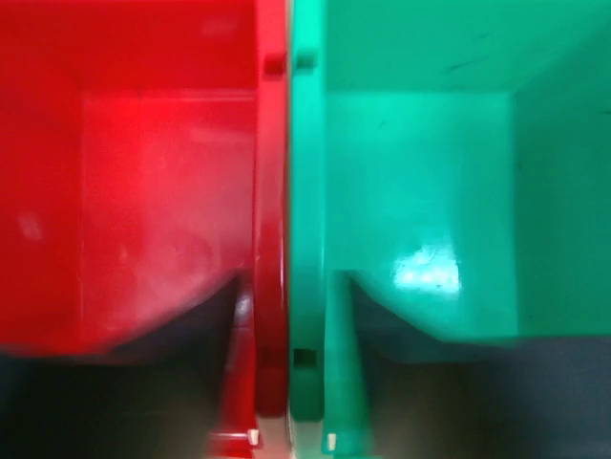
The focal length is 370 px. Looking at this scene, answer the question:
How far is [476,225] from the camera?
0.222m

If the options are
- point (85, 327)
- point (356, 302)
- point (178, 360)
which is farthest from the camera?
point (85, 327)

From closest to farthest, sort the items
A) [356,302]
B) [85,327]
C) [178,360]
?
[178,360] < [356,302] < [85,327]

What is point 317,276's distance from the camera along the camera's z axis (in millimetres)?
111

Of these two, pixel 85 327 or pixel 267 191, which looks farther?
pixel 85 327

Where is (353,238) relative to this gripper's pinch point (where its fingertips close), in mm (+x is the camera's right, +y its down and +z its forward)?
(32, -14, 66)

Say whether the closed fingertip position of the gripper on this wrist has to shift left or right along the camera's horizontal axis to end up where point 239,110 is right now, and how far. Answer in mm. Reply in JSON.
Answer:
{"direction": "left", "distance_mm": 34}

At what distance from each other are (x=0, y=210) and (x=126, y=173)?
0.203 feet

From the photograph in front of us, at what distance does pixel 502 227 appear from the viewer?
0.223 m

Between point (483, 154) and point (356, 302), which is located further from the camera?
point (483, 154)

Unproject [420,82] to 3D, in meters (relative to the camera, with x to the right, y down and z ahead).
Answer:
(0.065, -0.088, 0.214)

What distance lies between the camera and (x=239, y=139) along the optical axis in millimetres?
214

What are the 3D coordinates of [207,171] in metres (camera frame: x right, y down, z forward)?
(-0.058, -0.036, 0.215)

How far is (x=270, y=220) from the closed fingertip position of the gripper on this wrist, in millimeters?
47

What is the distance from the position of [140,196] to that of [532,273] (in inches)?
9.09

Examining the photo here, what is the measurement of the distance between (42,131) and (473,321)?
26.1 cm

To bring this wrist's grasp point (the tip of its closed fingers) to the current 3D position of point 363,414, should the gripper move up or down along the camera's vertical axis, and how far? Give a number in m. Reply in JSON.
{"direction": "down", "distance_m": 0.018}

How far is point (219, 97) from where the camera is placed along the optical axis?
0.216m

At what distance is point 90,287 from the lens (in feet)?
0.698

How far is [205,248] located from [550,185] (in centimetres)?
19.6

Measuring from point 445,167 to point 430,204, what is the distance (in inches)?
0.94

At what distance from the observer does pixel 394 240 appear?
218 mm

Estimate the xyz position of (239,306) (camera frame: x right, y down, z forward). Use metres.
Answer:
(-0.021, 0.021, 0.111)

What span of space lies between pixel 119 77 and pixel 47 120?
4.5cm

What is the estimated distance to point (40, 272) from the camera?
7.66 inches

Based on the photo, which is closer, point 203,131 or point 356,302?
point 356,302

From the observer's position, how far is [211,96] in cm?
21.6
